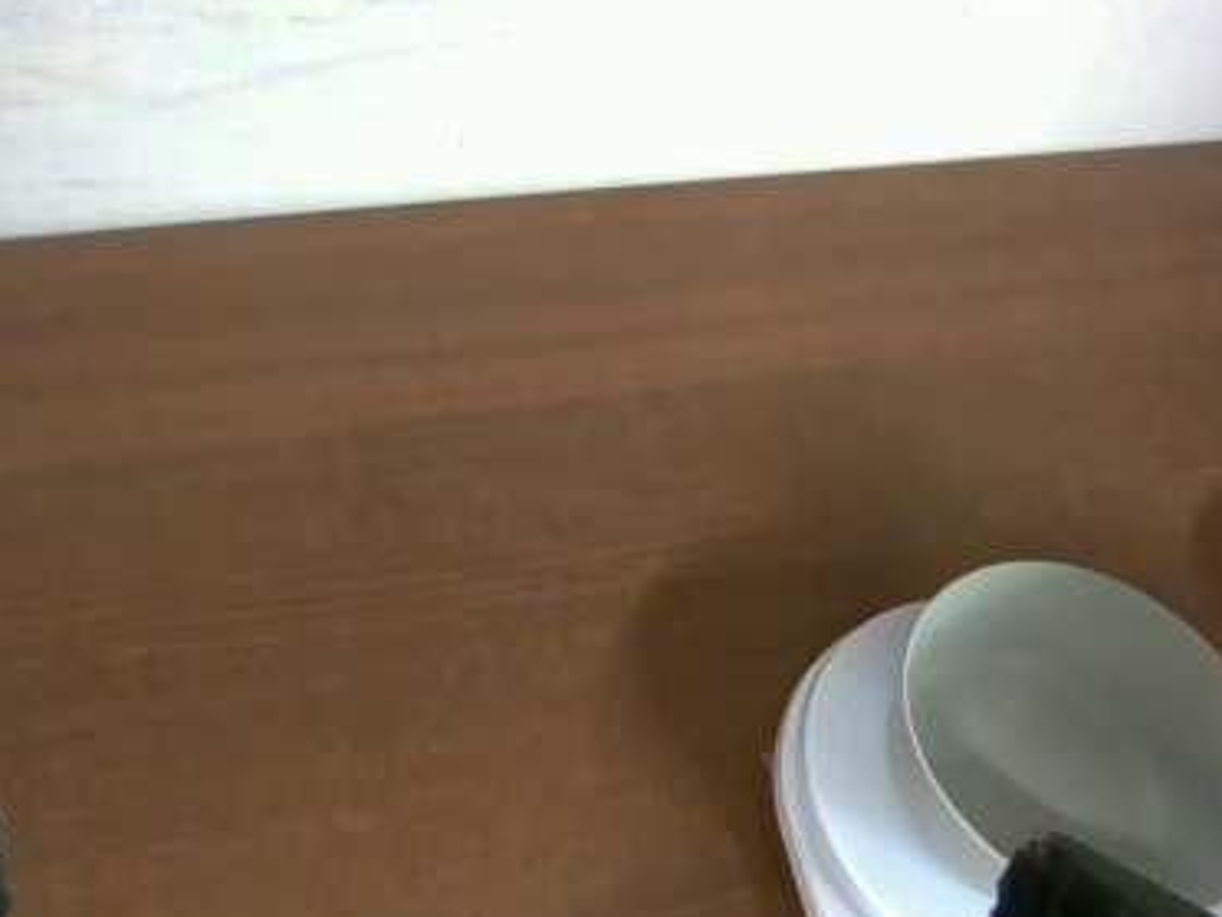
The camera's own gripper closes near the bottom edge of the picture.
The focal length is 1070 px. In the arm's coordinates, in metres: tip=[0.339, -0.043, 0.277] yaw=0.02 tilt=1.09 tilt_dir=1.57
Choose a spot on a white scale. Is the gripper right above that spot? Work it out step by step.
White scale: pixel (898, 915)
Spot straight below the gripper: below the picture
Offset right in the picture ≈ 0.140 m
Offset up in the picture ≈ 0.070 m
Picture right, in the arm's axes = (cos(yaw), sin(yaw)) = (cos(0.02), sin(0.02)) = (1.000, 0.020)
Picture up, in the arm's axes = (-sin(yaw), cos(yaw)) = (-0.020, 1.000)
Move = offset right × picture right + offset up × picture up = 0.140 × (1.000, 0.020) + 0.070 × (-0.020, 1.000) = (0.139, 0.073) m
Goal = tip + move = (0.339, -0.043) + (0.139, 0.073) = (0.478, 0.030) m
Length of the move = √(0.139² + 0.073²) = 0.157 m
Lined up (within 0.02 m)? 0.157 ≥ 0.02, so no
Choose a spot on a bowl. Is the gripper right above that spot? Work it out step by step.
Bowl: pixel (1088, 734)
Spot straight below the gripper: below the picture
Offset right in the picture ≈ 0.222 m
Offset up in the picture ≈ 0.134 m
Picture right, in the arm's axes = (cos(yaw), sin(yaw)) = (cos(0.02), sin(0.02)) = (1.000, 0.020)
Picture up, in the arm's axes = (-sin(yaw), cos(yaw)) = (-0.020, 1.000)
Move = offset right × picture right + offset up × picture up = 0.222 × (1.000, 0.020) + 0.134 × (-0.020, 1.000) = (0.219, 0.138) m
Goal = tip + move = (0.339, -0.043) + (0.219, 0.138) = (0.558, 0.095) m
Length of the move = √(0.219² + 0.138²) = 0.259 m
Lined up (within 0.02 m)? 0.259 ≥ 0.02, so no
